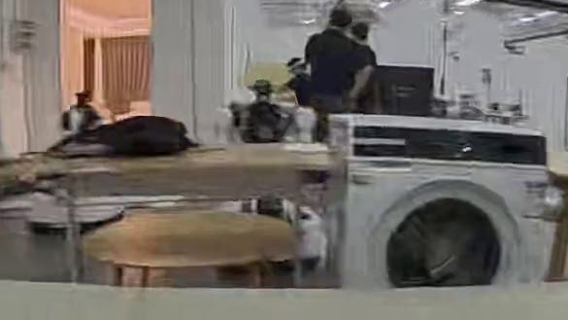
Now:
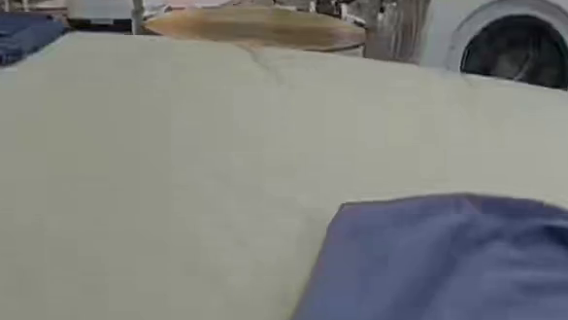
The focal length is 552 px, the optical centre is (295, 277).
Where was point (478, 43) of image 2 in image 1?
[405, 230]
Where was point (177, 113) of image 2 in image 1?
out of view
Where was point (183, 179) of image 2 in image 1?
out of view
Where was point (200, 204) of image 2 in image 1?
out of view
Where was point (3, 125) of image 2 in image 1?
out of view
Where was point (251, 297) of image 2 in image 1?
out of view
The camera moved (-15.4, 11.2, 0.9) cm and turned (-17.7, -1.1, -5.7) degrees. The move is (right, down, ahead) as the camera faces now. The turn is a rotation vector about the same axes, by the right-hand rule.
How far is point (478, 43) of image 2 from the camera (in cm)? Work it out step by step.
Match in image 1: (405, 230)
Lens distortion: too large to triangulate
Depth by eye ≈ 141.0 cm
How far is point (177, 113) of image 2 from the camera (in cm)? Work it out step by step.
Match in image 1: out of view, so can't triangulate
Depth by eye ≈ 59.9 cm
